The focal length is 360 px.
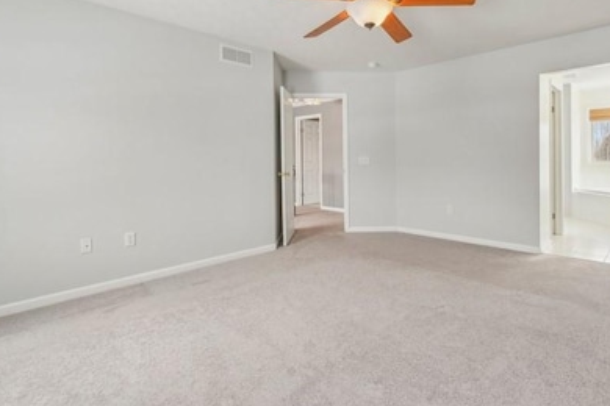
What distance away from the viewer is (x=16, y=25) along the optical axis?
9.39 ft

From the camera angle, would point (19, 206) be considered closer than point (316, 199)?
Yes

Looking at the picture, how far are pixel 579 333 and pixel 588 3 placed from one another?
266 centimetres

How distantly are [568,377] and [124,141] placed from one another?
364cm

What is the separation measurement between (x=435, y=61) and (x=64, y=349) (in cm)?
472

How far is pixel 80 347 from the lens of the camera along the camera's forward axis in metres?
2.48

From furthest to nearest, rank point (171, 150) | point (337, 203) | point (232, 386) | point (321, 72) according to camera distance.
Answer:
1. point (337, 203)
2. point (321, 72)
3. point (171, 150)
4. point (232, 386)

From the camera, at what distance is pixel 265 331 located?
2.47 m

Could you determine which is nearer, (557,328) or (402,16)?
(557,328)

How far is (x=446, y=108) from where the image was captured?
15.1ft

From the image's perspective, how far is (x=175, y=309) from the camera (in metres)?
2.93

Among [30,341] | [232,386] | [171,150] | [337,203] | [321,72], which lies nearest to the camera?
[232,386]

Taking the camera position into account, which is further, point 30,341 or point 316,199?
point 316,199

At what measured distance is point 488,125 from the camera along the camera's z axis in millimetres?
4186

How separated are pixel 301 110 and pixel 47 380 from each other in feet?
21.3

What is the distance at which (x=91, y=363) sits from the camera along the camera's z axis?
2.29 m

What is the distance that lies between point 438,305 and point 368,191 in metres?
2.90

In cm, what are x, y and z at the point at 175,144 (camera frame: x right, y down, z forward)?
(-121, -61, 369)

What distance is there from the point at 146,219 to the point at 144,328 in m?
1.24

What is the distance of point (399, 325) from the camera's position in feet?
7.90

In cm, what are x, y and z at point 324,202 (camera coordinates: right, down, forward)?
(51, -7, 782)

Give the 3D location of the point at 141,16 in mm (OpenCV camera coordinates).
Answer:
(-1445, -1724, 3347)

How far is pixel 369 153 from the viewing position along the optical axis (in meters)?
5.34
